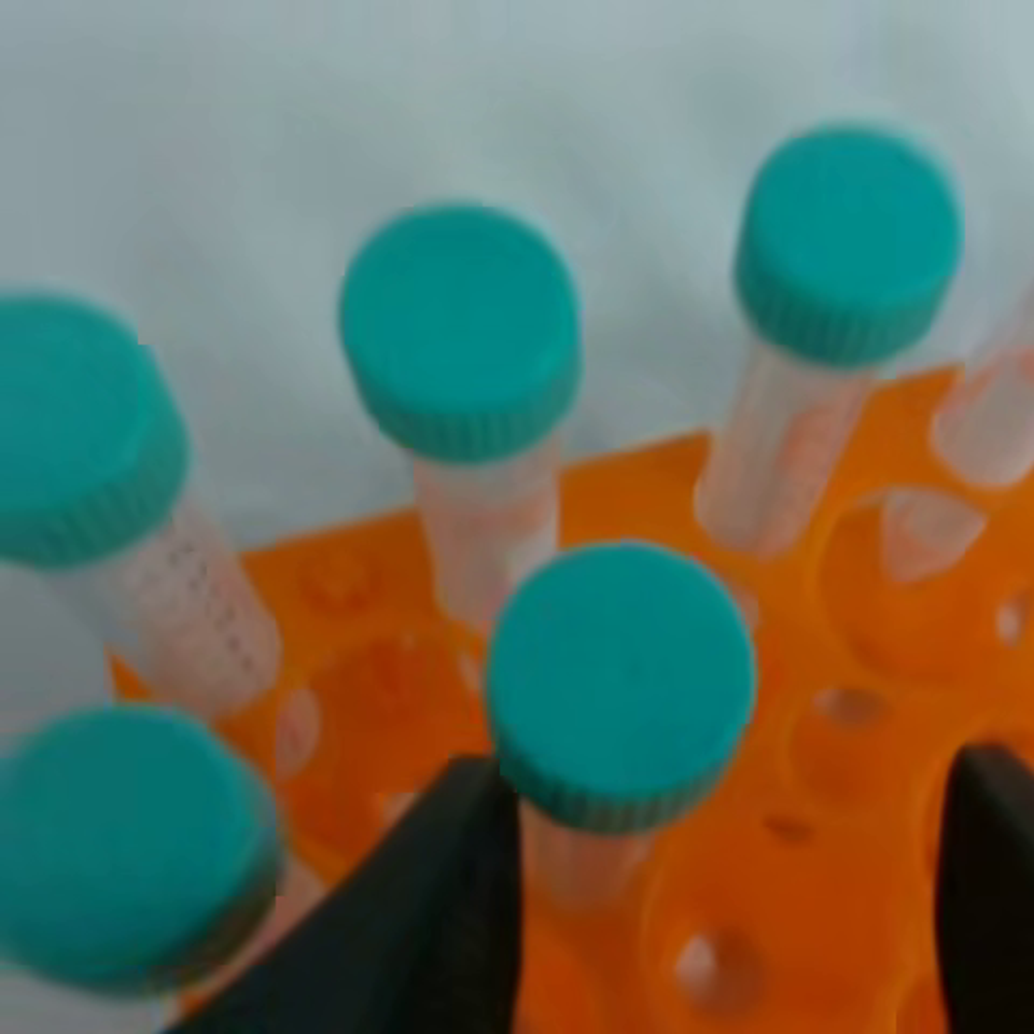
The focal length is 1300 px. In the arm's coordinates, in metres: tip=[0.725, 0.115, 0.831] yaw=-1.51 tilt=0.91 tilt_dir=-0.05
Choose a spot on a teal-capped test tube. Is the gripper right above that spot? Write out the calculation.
Teal-capped test tube: pixel (617, 677)
Where the gripper would land: (644, 998)
Error right in the picture: about -0.015 m
Error up in the picture: about 0.000 m
Picture right, in the arm's axes = (cos(yaw), sin(yaw)) = (cos(-1.51), sin(-1.51)) = (0.061, -0.998)
Picture up, in the arm's axes = (-sin(yaw), cos(yaw)) = (0.998, 0.061)
Move = error right * picture right + error up * picture up = -0.015 * (0.061, -0.998) + 0.000 * (0.998, 0.061) = (-0.001, 0.015) m
Target = tip + move = (0.725, 0.115) + (-0.001, 0.015) = (0.724, 0.130) m
Length of the move = sqrt((-0.001)^2 + 0.015^2) = 0.015 m
Lined up (within 0.02 m)? 0.015 < 0.02, so yes
